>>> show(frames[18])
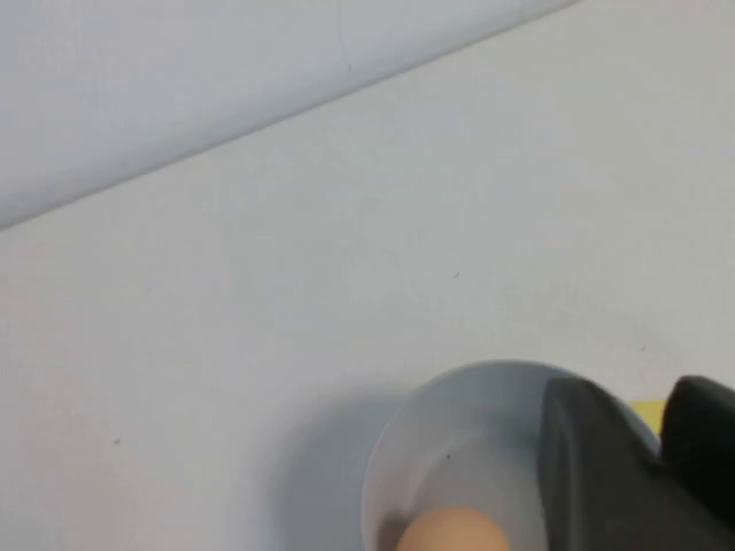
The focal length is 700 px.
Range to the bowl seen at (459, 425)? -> The depth is 33.4 centimetres.
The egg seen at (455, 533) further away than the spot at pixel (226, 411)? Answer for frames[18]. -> No.
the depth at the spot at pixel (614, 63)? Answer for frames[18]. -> The depth is 48.2 centimetres.
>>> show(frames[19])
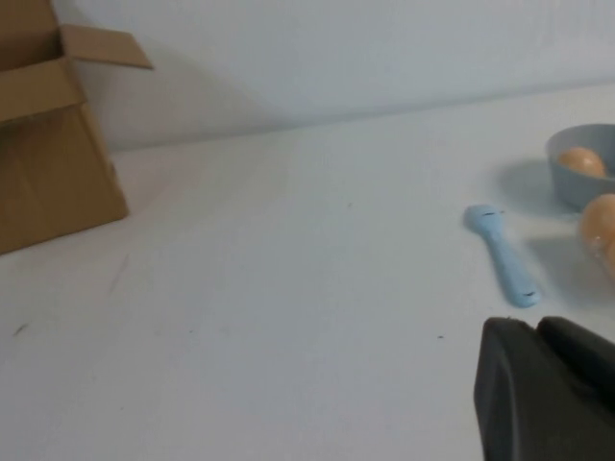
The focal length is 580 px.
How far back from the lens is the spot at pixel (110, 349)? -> It's 48.3 centimetres away.
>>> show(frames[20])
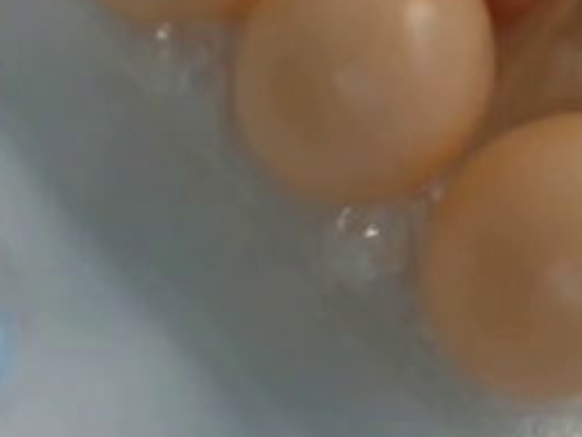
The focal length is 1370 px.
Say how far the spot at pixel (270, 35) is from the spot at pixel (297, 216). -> It comes to 4.9 centimetres.
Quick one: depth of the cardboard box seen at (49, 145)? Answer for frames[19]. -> It's roughly 56.5 centimetres from the lens.
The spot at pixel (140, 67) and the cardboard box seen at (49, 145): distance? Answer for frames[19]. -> It comes to 14.6 centimetres.
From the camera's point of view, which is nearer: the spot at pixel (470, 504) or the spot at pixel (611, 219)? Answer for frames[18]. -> The spot at pixel (470, 504), it seems.
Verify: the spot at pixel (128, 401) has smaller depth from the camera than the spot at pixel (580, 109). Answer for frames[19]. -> Yes.
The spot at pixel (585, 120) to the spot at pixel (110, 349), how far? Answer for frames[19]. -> Somewhere around 63.0 centimetres.
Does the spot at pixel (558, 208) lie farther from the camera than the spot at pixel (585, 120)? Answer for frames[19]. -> No.
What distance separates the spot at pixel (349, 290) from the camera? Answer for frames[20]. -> Maybe 27.5 centimetres.
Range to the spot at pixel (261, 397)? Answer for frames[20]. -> It's about 27.4 centimetres away.
